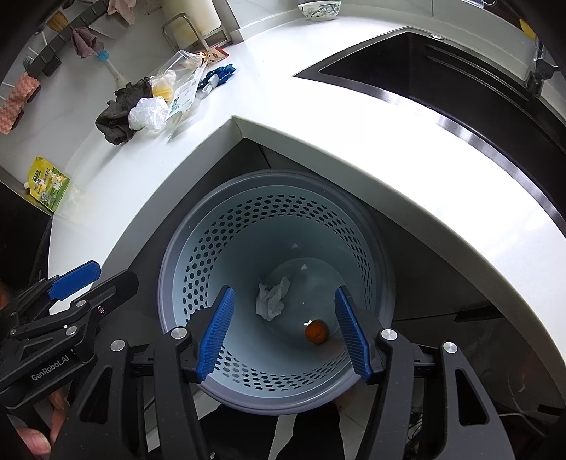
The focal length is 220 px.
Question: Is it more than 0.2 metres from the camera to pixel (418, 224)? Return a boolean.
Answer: false

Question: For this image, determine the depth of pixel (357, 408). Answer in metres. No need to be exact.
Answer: 0.64 metres

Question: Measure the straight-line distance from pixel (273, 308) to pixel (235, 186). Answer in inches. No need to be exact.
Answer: 10 inches

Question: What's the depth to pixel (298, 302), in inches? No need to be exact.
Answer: 17 inches

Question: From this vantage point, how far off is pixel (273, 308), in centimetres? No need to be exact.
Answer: 40 centimetres

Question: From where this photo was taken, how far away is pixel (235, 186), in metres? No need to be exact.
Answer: 0.25 metres

